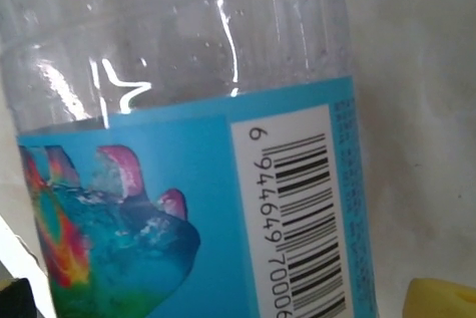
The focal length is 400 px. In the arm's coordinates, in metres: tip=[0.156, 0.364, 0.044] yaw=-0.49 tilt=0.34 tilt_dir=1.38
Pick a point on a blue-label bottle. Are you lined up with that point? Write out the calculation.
Blue-label bottle: at (196, 225)
Spot straight below the gripper: (229, 244)
Gap right in the picture ≈ 0.000 m
Gap up in the picture ≈ 0.030 m
Picture right, in the arm's axes = (cos(yaw), sin(yaw)) = (cos(-0.49), sin(-0.49)) = (0.882, -0.471)
Picture up, in the arm's axes = (-sin(yaw), cos(yaw)) = (0.471, 0.882)
Move = gap right · picture right + gap up · picture up = 0.000 · (0.882, -0.471) + 0.030 · (0.471, 0.882) = (0.014, 0.026) m
Goal = tip + move = (0.156, 0.364) + (0.014, 0.026) = (0.170, 0.390) m
Length of the move = √(0.014² + 0.026²) = 0.030 m
Lined up (within 0.02 m)? 0.030 ≥ 0.02, so no
